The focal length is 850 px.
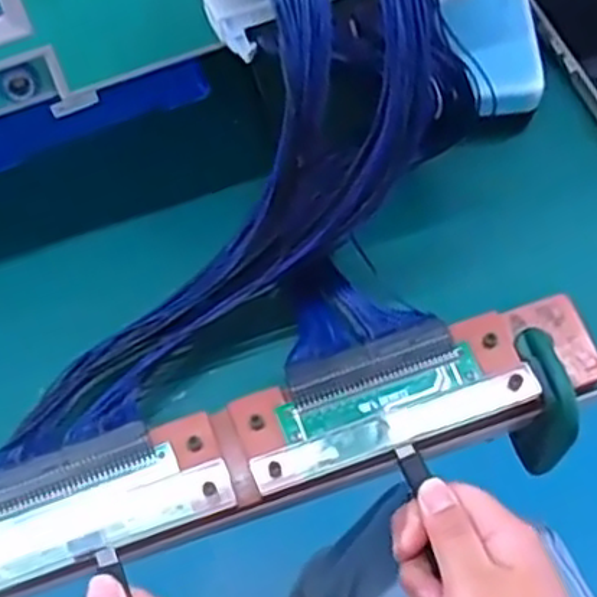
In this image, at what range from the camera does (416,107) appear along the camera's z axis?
1.188 feet

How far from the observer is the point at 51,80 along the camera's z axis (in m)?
0.387

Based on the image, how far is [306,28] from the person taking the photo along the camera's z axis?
1.118 ft

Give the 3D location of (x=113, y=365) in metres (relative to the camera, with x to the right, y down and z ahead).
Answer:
(-0.089, 0.033, 0.403)

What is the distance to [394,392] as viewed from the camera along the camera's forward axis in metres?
0.404

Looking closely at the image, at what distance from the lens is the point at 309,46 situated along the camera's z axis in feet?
1.127

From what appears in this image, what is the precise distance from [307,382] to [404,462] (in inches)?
2.32

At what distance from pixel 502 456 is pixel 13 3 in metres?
1.789

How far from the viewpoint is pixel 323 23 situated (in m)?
0.343

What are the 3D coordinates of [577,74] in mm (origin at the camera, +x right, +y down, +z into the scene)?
(152, -120, 489)

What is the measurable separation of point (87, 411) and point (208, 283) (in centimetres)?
8.3

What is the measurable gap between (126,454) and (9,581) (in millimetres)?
76

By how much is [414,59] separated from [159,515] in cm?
22.1

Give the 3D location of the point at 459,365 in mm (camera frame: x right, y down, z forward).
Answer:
(77, 33, 409)

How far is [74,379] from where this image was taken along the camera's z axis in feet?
1.322

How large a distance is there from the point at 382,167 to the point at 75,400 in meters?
0.177

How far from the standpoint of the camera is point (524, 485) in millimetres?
2045

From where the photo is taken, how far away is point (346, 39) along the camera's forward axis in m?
0.380
